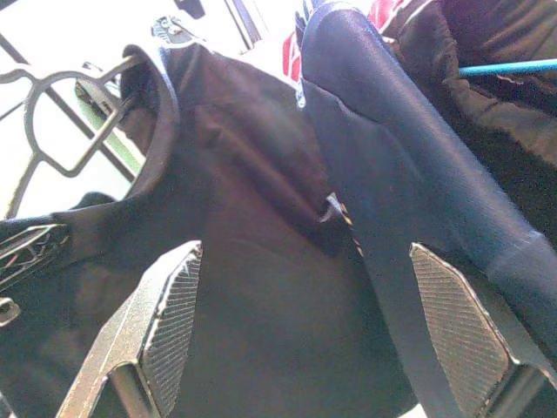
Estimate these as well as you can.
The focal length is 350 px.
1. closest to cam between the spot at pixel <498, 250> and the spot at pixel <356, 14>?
The spot at pixel <498, 250>
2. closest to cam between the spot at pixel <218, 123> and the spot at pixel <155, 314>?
The spot at pixel <155, 314>
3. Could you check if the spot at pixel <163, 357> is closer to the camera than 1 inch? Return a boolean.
False
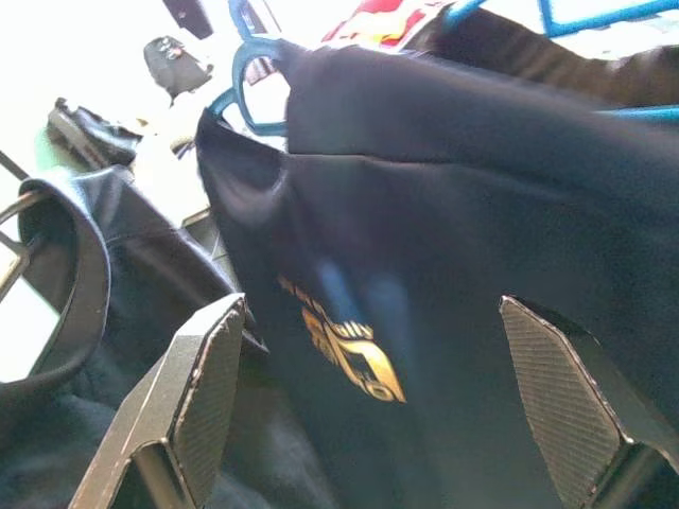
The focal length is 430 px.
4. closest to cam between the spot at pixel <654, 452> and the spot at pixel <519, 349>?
The spot at pixel <654, 452>
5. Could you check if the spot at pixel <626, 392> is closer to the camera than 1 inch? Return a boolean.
False
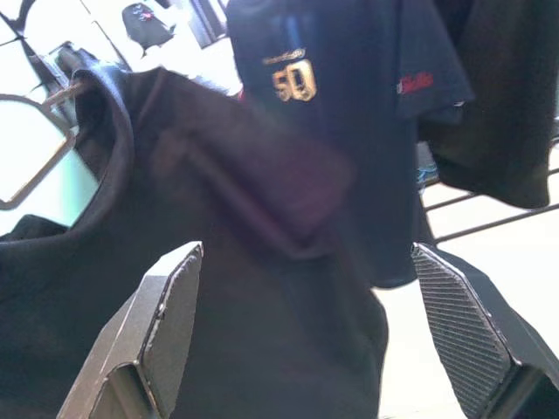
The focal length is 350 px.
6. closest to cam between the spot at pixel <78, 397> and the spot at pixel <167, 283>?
The spot at pixel <78, 397>
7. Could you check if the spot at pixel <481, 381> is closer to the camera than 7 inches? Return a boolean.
True
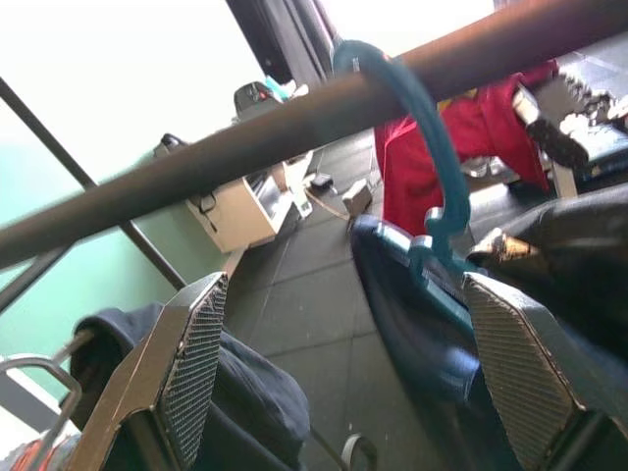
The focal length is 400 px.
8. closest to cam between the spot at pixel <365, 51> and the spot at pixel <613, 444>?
The spot at pixel <613, 444>
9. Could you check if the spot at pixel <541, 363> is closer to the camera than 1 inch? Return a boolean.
False
